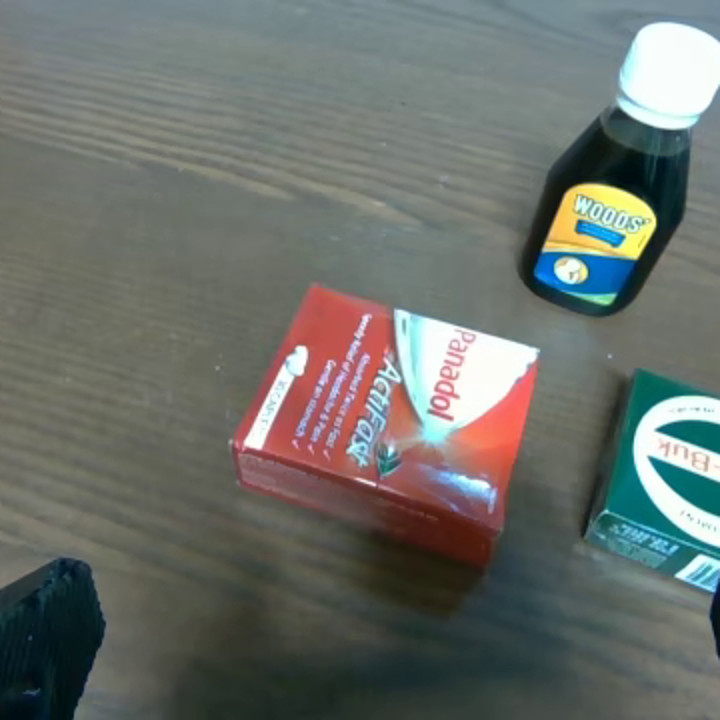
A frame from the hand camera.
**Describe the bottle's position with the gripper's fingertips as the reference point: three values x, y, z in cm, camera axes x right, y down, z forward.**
(8.2, -9.0, 14.3)

